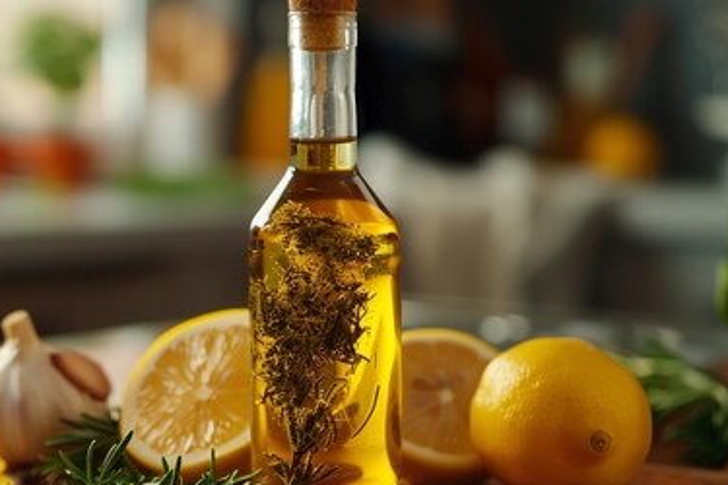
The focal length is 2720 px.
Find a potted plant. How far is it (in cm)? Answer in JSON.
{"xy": [66, 80], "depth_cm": 301.2}
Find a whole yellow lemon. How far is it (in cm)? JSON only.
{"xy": [560, 421], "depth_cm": 110.2}
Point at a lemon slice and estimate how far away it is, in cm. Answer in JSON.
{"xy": [193, 396], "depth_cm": 115.8}
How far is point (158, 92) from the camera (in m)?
3.305
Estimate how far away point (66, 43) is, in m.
2.998
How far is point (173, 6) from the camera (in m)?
3.293
